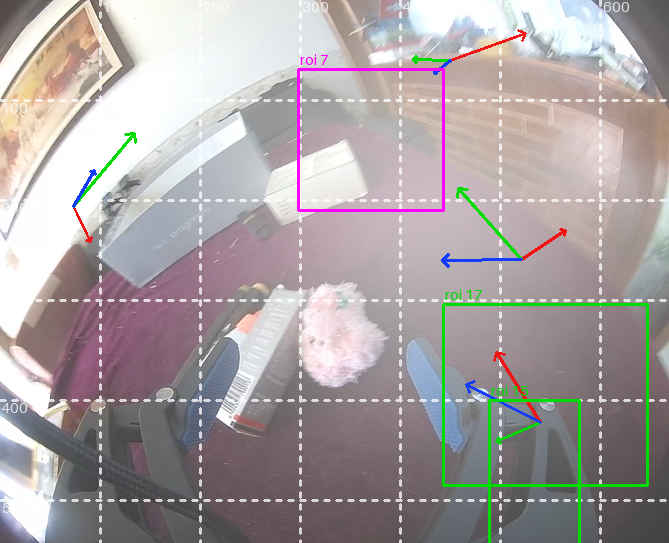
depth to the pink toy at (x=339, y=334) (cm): 12.3
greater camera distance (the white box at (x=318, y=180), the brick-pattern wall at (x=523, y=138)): brick-pattern wall
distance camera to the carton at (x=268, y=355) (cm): 13.7
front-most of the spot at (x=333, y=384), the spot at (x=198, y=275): spot at (x=333, y=384)
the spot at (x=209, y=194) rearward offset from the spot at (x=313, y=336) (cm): 15.6
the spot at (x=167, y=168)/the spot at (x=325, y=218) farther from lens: spot at (x=167, y=168)
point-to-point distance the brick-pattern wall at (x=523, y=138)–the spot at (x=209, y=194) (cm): 74.9
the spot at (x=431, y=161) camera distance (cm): 25.1
